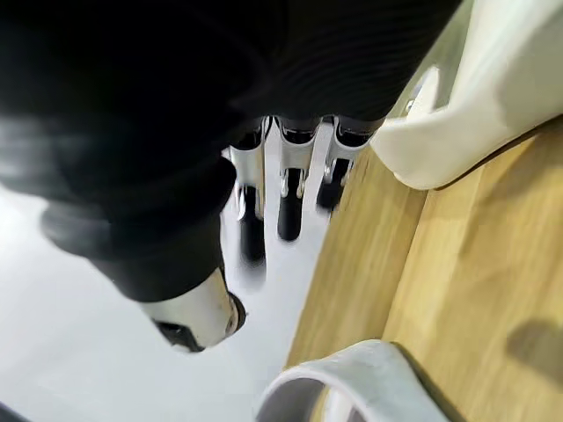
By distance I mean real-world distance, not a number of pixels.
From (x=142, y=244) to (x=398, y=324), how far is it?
22.6cm

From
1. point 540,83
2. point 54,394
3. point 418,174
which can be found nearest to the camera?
point 540,83

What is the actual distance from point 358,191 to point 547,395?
0.631 feet

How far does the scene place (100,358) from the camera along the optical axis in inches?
15.48

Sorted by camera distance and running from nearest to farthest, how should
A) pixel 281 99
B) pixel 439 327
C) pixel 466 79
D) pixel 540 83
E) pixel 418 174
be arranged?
pixel 281 99 < pixel 540 83 < pixel 466 79 < pixel 439 327 < pixel 418 174

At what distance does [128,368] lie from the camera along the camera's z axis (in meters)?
0.382

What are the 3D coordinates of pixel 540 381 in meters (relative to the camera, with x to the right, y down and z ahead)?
(0.108, 0.065, 0.105)

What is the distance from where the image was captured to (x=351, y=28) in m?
0.044

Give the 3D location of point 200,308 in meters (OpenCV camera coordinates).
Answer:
(-0.023, 0.026, 0.082)

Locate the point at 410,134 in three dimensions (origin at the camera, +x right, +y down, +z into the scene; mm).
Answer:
(95, -62, 185)

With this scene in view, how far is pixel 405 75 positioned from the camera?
2.65 inches

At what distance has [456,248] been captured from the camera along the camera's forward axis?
7.17 inches

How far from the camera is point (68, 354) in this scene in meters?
0.405

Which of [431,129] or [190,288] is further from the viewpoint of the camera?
[431,129]

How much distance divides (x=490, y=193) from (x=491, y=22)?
0.096 m

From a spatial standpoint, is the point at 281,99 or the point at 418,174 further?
the point at 418,174

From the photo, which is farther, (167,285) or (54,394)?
(54,394)

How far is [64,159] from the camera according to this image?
0.139 feet

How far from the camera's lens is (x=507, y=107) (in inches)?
5.50

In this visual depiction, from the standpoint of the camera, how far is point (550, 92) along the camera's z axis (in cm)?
12.3

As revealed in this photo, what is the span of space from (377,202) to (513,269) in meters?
0.131
